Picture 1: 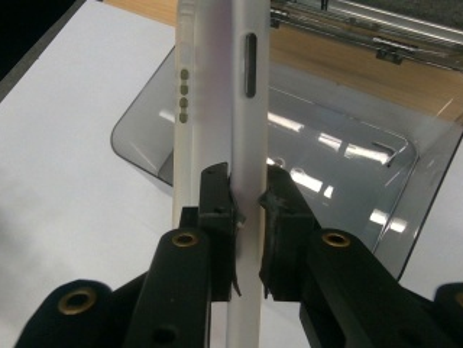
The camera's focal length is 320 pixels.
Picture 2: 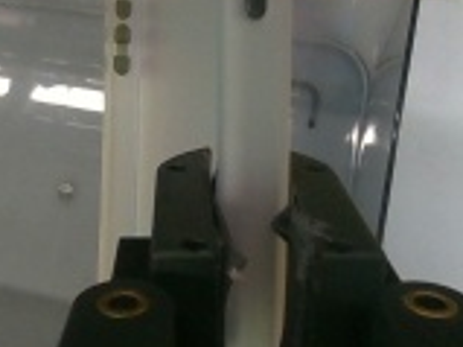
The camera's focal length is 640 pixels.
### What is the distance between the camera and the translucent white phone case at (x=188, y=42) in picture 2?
15.4 centimetres

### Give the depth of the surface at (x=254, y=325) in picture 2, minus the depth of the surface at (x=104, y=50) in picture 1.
-33.5 centimetres

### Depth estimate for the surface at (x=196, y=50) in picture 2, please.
15.0 centimetres

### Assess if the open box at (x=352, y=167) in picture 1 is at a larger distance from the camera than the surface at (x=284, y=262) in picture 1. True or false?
true

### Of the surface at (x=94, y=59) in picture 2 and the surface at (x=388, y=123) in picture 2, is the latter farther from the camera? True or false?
false

